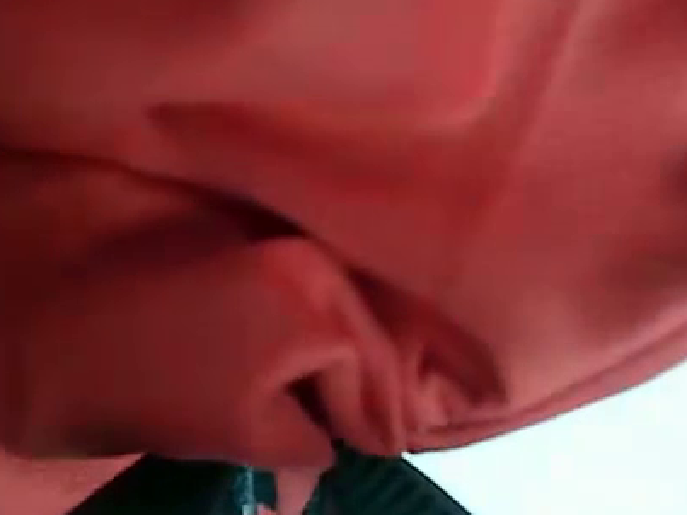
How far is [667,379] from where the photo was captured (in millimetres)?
124

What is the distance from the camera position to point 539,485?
140mm

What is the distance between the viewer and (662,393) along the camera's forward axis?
12.6cm

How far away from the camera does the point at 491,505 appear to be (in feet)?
0.474

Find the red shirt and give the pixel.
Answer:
[270, 161]

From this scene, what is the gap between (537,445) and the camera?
0.135 m

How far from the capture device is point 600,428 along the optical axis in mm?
131

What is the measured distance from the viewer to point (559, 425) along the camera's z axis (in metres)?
0.132

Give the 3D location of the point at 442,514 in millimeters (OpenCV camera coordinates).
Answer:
(13, 34, 101)

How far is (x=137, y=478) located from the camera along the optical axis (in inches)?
4.25
